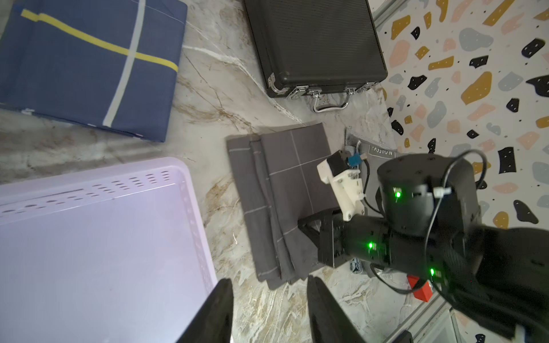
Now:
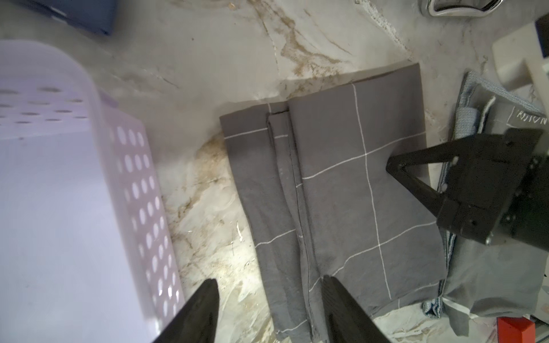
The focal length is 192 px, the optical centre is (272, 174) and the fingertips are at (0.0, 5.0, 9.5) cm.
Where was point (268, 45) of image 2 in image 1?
[239, 135]
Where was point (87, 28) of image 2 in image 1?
[151, 140]
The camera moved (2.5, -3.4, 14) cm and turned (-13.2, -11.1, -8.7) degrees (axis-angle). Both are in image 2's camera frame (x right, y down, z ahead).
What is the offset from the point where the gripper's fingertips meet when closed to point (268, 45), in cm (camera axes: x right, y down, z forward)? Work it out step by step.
In image 1: (239, 135)
Lens distortion: small
With the camera's turn undone = (239, 135) rotated by (13.2, 11.1, 8.7) degrees = (286, 84)
Disparity in y = 84 - 45 = 39 px
Pixels from centre = 84 - 174 = -90 px
Depth = (focal length * move down - pixels from centre * move ahead) / disparity = (192 * (-3.4) - (-90) * 14) / 39 = (-652.8 - (-1260)) / 39 = 607.2 / 39 = 15.6 cm
Right of the camera ~ -0.3 cm
Down from the camera ~ -9.8 cm
Offset = (right, down, depth) - fingertips = (-0.3, -9.8, 15.6) - (0.0, 5.0, 9.5) = (-0.3, -14.8, 6.1) cm
Between the fingers? no
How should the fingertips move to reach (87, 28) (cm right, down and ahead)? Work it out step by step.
In image 1: (151, 140)
Lens distortion: small
With the camera's turn undone = (151, 140) rotated by (13.2, 11.1, 8.7) degrees = (200, 82)
Disparity in x = 200 - 87 = 113 px
Pixels from centre = 200 - 272 = -72 px
Depth = (focal length * move right - pixels from centre * move ahead) / disparity = (192 * 2.5 - (-72) * 14) / 113 = (480 - (-1008)) / 113 = 1488 / 113 = 13.2 cm
Right of the camera ~ -12.7 cm
Down from the camera ~ -9.4 cm
Offset = (right, down, depth) - fingertips = (-12.7, -9.4, 13.2) - (0.0, 5.0, 9.5) = (-12.7, -14.4, 3.7) cm
Between the fingers? no
